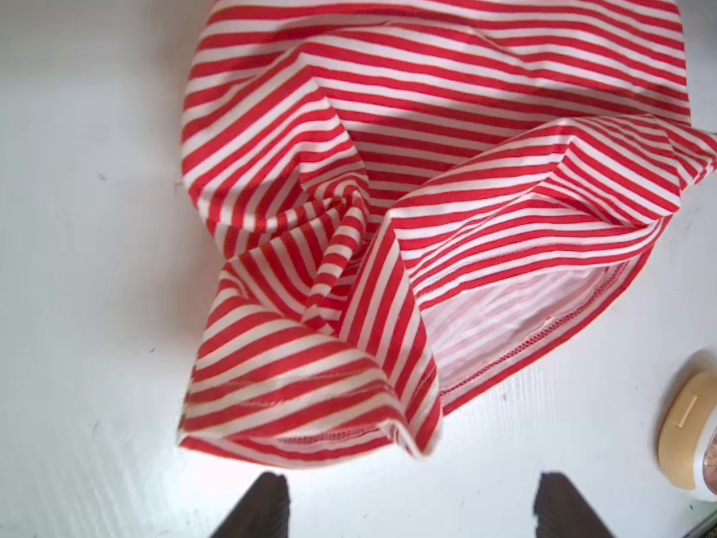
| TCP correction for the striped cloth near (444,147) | 0.019 metres right, 0.023 metres up |
